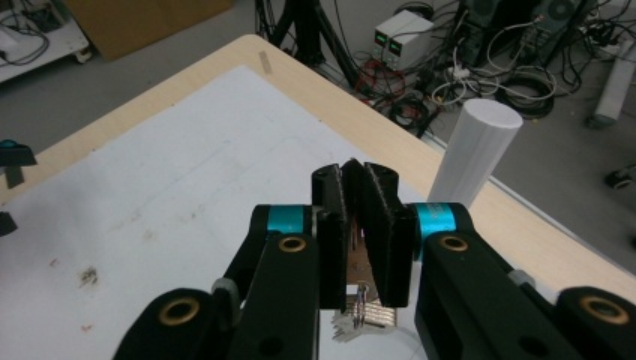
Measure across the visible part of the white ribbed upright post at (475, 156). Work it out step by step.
True size ≈ 1.8 cm
Opposite edges: (448, 145), (495, 164)
Size in the image = √((495 - 448)² + (164 - 145)²) = 51 px
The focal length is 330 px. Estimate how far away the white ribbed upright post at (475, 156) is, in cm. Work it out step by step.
Depth = focal length × true size / size in the image = 330 × 1.8 / 51 = 11.6 cm
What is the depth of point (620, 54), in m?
1.33
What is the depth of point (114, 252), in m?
0.38
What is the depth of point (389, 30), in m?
1.41
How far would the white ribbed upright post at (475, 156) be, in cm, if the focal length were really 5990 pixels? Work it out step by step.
Depth = focal length × true size / size in the image = 5990 × 1.8 / 51 = 211.4 cm
